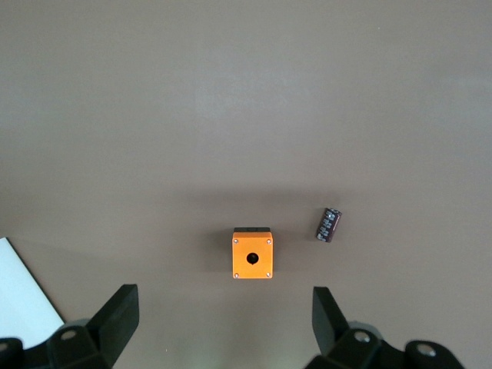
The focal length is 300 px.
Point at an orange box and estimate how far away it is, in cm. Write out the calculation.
Location: (251, 242)
Edges: (232, 253), (272, 253)
Size in pixels = 272 − 232 = 40 px
Real size ≈ 7.2 cm
Distance from the camera = focal length × real size / size in pixels = 300 × 7.2 / 40 = 54.0 cm
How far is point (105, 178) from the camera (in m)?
0.57
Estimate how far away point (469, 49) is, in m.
0.53
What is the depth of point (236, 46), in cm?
52.9
